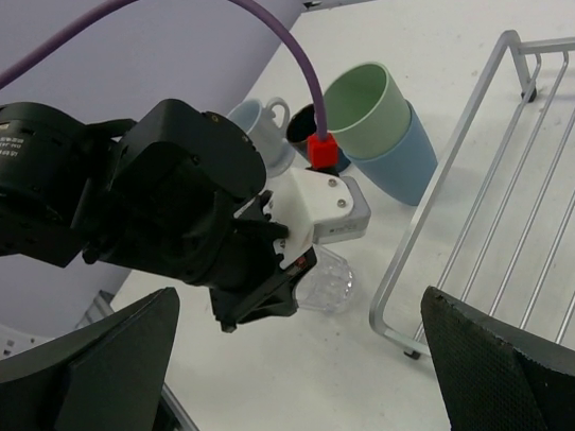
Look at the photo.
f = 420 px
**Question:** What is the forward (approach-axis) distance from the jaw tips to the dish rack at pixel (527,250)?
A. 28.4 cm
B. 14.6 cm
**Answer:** B

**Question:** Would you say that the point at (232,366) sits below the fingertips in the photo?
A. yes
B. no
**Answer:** A

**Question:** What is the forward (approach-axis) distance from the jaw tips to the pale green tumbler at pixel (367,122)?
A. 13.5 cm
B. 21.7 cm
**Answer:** B

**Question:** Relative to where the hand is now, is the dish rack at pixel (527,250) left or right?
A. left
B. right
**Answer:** B

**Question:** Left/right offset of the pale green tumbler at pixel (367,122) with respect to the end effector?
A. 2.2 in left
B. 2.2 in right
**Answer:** B

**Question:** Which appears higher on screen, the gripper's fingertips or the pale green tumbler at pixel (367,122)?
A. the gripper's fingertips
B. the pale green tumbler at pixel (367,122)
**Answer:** B

